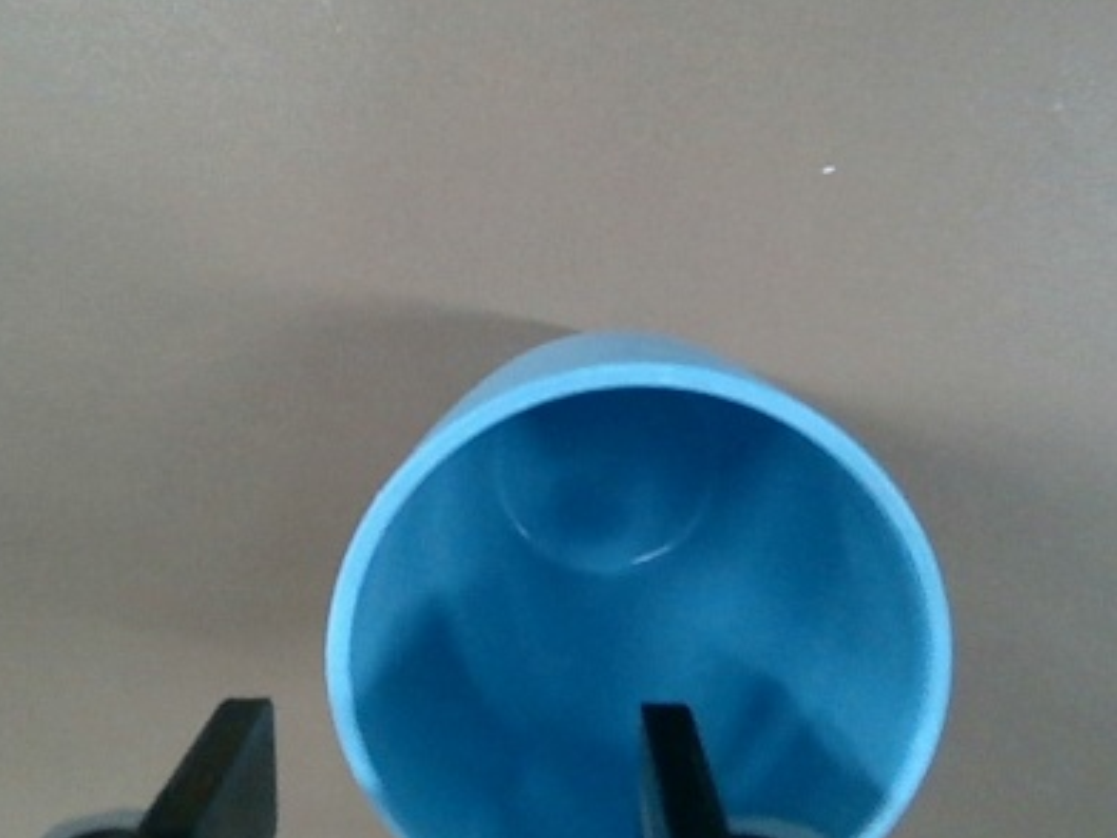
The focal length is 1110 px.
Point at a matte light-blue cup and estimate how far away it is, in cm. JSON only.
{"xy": [631, 525], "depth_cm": 24.5}
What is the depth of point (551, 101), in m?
0.23
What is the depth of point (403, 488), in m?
0.14
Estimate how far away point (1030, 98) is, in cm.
22.8
